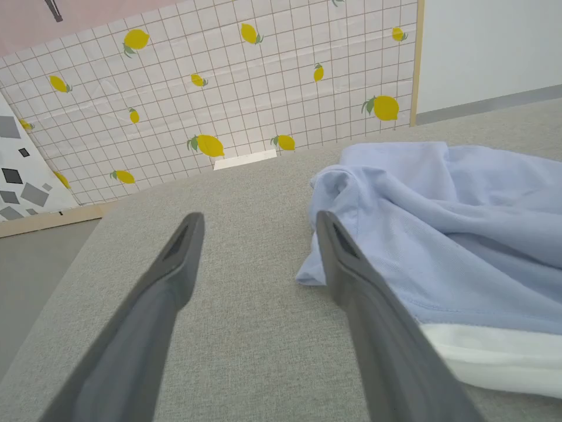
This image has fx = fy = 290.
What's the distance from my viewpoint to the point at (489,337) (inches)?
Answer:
7.2 in.
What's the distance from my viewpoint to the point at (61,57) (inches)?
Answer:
28.2 in.
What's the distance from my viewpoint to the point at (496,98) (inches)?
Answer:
46.1 in.
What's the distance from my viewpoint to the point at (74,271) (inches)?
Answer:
13.3 in.
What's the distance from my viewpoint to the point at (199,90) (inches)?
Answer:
32.7 in.
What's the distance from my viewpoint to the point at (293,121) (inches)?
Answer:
36.7 in.
